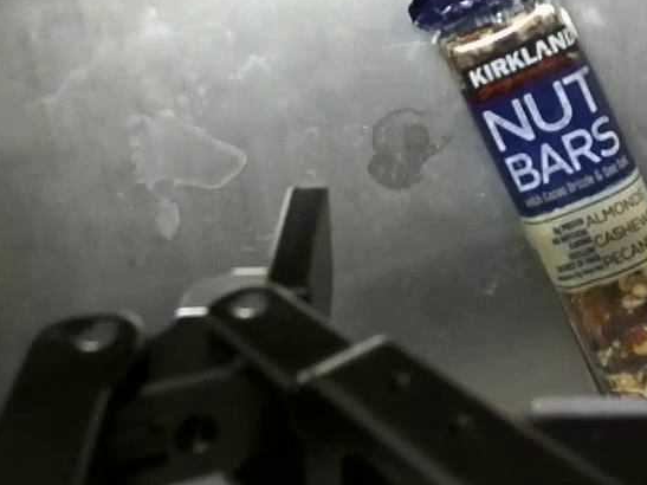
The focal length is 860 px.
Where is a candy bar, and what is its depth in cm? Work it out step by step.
Position in the image: (563, 150)
Edge pixels: (518, 216), (635, 162)
Apparent size = √((635 − 518)² + (216 − 162)²) = 129 px
Physical size ≈ 3.5 cm
Depth = focal length × physical size / apparent size = 860 × 3.5 / 129 = 23.3 cm
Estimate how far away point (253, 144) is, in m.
0.256
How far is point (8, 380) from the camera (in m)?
0.250
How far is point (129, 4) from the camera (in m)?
0.252
